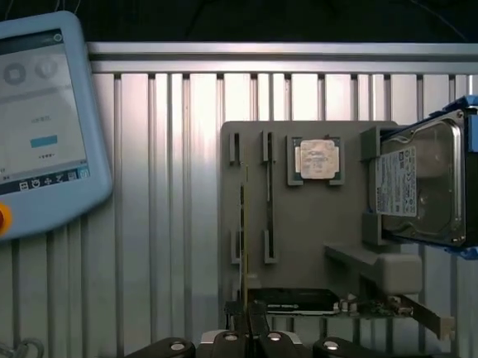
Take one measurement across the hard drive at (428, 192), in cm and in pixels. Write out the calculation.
Real size ≈ 10.3 cm
Endpoints: (428, 119), (429, 243)
Apparent size = sqrt((429 - 428)^2 + (243 - 119)^2) = 124 px
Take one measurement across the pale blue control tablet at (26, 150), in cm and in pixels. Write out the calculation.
Real size ≈ 22.7 cm
Endpoints: (4, 21), (41, 231)
Apparent size = sqrt((41 - 4)^2 + (231 - 21)^2) = 213 px
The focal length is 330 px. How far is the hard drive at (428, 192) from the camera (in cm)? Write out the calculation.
Depth = focal length * real size / apparent size = 330 * 10.3 / 124 = 27.4 cm
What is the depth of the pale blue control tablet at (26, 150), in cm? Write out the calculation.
Depth = focal length * real size / apparent size = 330 * 22.7 / 213 = 35.2 cm
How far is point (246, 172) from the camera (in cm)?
36.9
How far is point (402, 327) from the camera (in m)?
0.385
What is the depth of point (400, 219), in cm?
30.4
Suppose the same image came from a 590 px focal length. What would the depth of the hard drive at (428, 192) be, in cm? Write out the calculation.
Depth = focal length * real size / apparent size = 590 * 10.3 / 124 = 49.0 cm
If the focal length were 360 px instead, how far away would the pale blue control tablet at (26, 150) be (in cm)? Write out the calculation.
Depth = focal length * real size / apparent size = 360 * 22.7 / 213 = 38.4 cm
